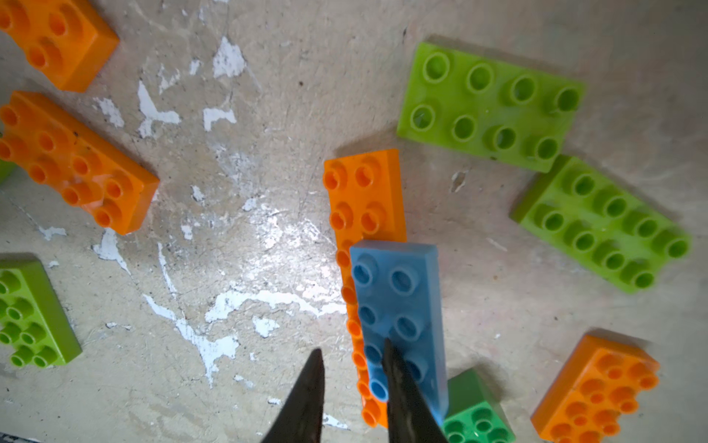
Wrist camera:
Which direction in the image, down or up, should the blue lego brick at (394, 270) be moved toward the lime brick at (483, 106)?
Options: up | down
up

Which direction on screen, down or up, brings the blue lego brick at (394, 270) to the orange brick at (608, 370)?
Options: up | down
down

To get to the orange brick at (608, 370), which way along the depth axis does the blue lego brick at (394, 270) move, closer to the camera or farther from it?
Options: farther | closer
farther

